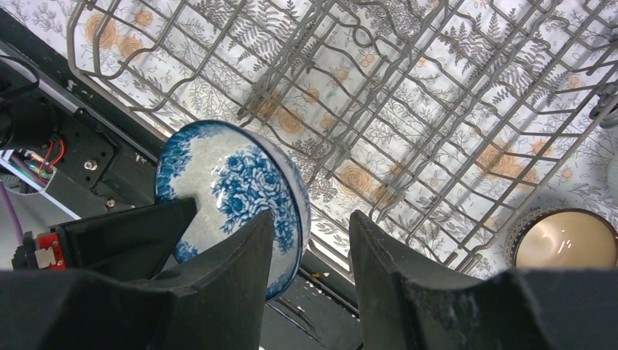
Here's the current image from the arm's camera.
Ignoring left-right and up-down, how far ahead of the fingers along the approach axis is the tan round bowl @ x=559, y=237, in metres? 0.105
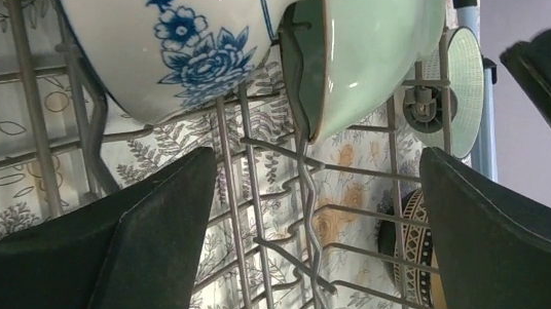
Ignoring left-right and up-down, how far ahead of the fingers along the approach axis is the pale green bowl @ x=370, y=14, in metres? 0.043
